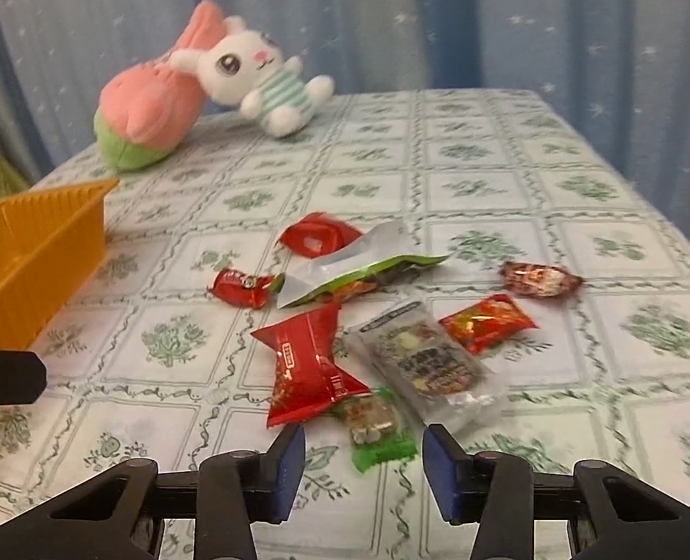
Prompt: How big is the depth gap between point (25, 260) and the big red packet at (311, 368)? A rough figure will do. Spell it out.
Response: Seven centimetres

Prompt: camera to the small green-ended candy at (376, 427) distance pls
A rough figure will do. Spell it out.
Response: Nineteen centimetres

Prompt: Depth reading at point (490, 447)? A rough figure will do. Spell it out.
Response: Nineteen centimetres

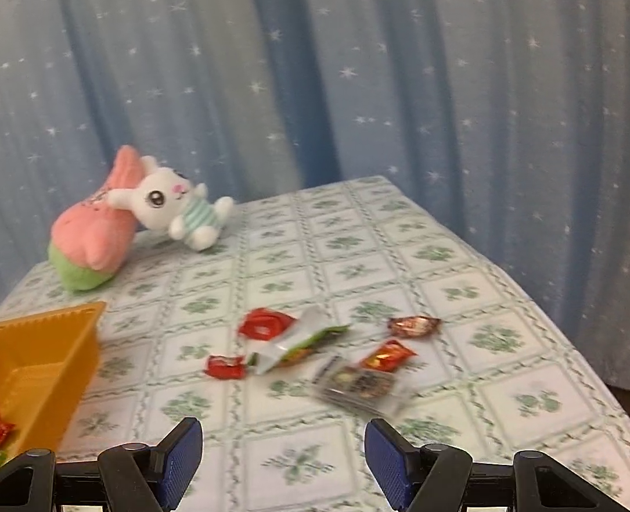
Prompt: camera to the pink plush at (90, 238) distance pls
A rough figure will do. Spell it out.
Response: Fifty-eight centimetres

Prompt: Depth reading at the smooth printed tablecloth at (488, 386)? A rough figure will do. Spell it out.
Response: Thirty-three centimetres

